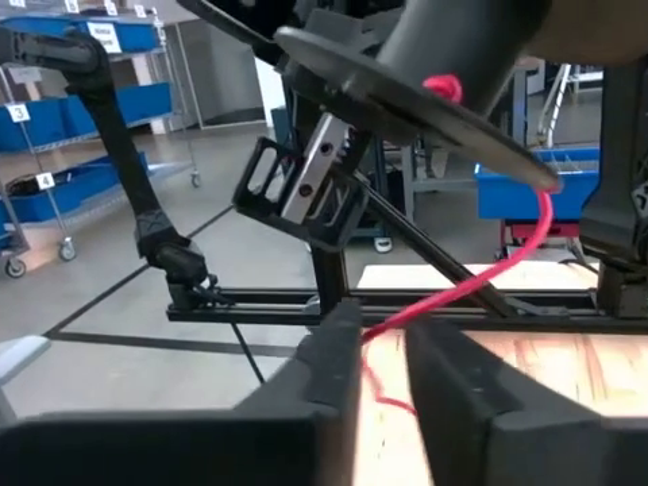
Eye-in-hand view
Query: Compare the depth of the point at x=159, y=103 and the point at x=80, y=120; which is closer to the camera?
(A) the point at x=159, y=103
(B) the point at x=80, y=120
Result: (B) the point at x=80, y=120
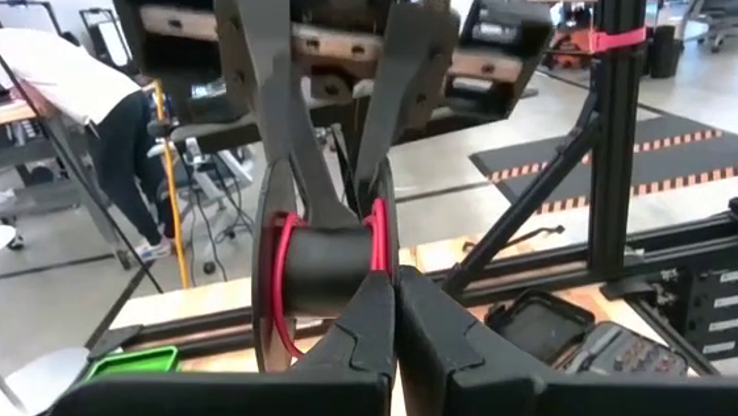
Query: Compare the depth of the reel near x=324, y=274 and the point at x=487, y=317; which is closer to the camera?
(A) the point at x=487, y=317
(B) the reel near x=324, y=274
Result: (B) the reel near x=324, y=274
